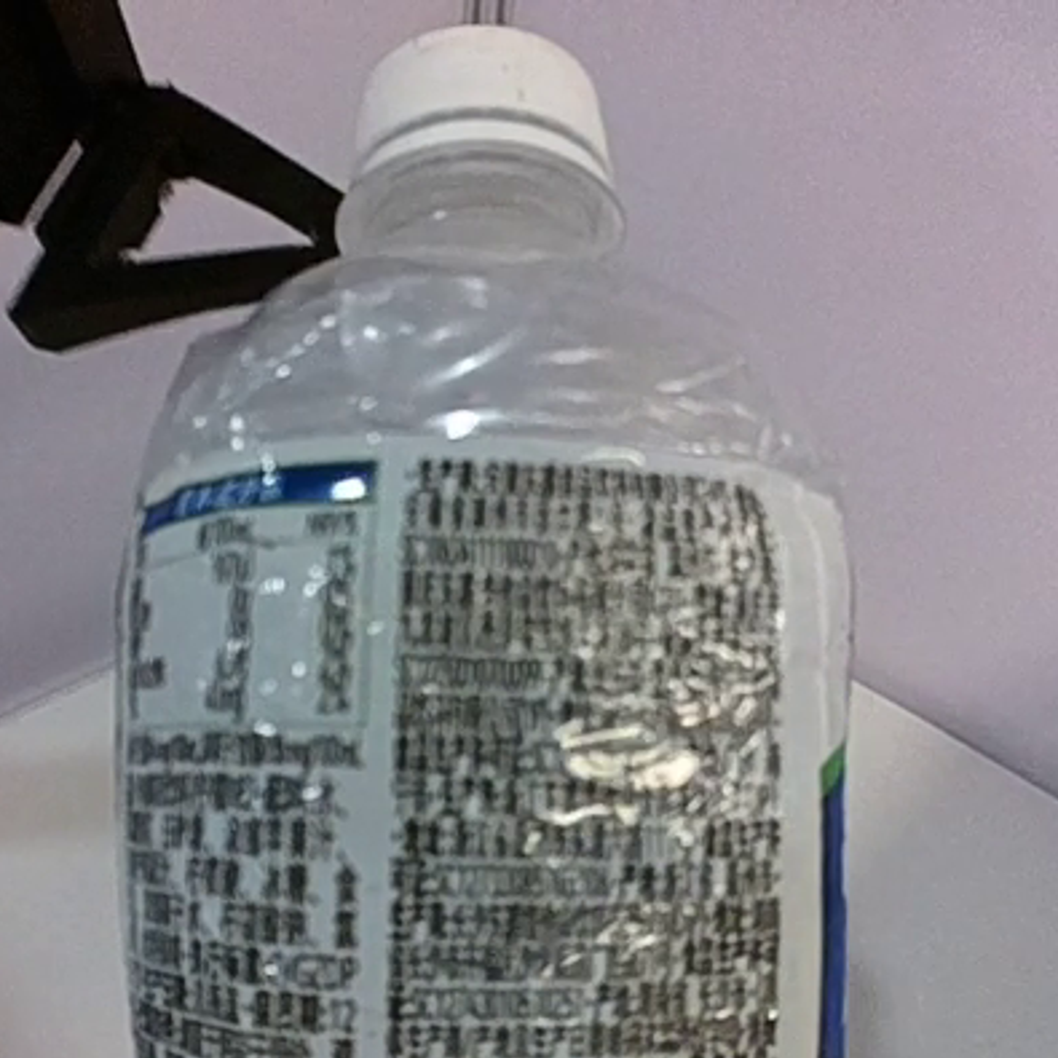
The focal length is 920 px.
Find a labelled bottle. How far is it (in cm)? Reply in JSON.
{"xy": [483, 689], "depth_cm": 5.3}
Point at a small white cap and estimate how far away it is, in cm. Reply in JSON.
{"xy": [467, 81], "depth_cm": 8.4}
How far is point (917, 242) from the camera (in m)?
0.51
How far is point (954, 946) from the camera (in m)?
0.46
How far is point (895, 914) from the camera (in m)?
0.48
